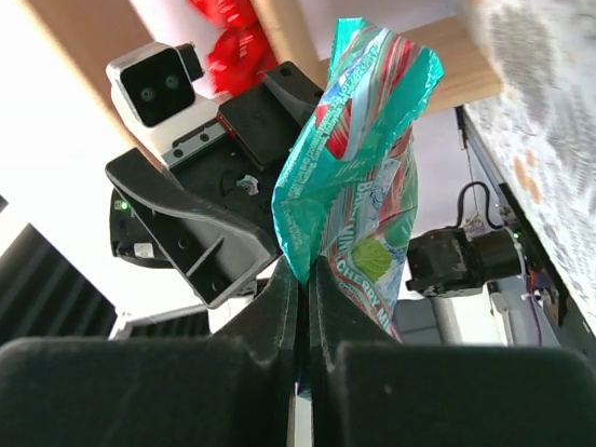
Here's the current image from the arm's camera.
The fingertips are 166 mm off the tabletop.
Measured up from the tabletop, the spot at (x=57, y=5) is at 413 mm.
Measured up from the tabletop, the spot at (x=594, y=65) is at 0 mm.
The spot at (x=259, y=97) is 203 mm above the tabletop.
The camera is 126 mm above the tabletop.
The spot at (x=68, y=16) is 412 mm above the tabletop.
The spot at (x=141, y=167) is 262 mm above the tabletop.
